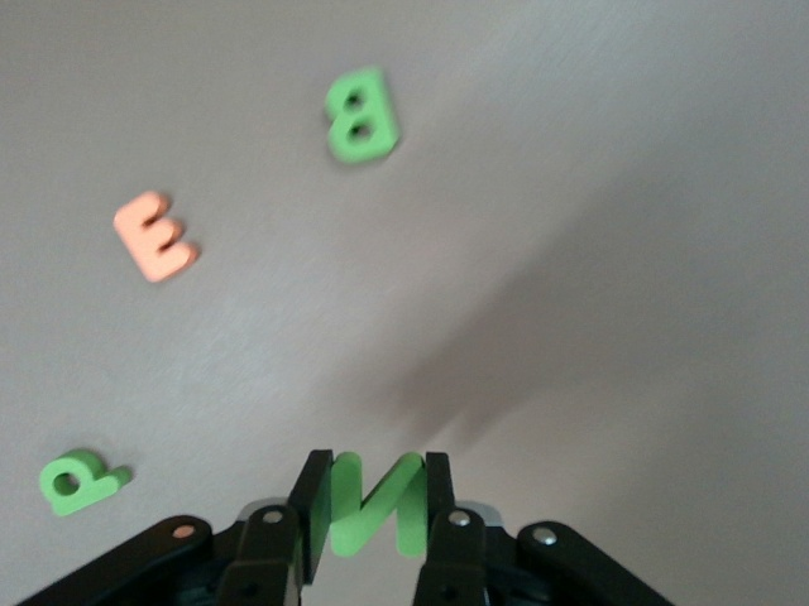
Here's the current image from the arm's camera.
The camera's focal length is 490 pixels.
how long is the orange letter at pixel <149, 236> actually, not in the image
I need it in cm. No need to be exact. About 3 centimetres
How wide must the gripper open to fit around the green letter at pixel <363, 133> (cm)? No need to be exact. About 2 centimetres
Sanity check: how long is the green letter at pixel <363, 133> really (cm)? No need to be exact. About 3 centimetres
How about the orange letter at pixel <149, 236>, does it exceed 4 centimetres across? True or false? False
